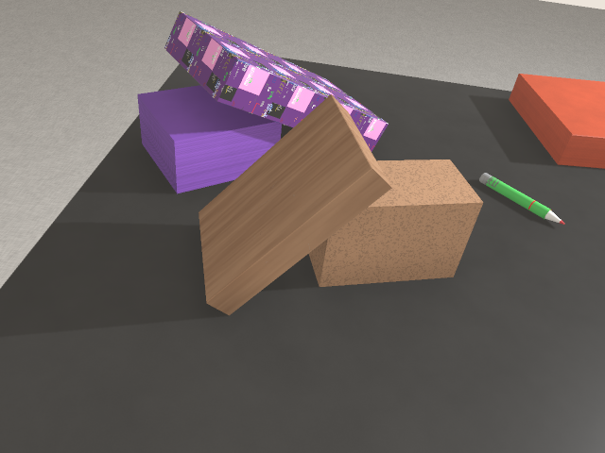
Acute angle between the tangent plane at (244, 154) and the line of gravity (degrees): 0
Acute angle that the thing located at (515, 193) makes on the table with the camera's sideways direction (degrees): 50
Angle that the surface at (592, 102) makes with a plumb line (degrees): 90
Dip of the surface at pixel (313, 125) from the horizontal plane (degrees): 47
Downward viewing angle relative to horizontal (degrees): 38
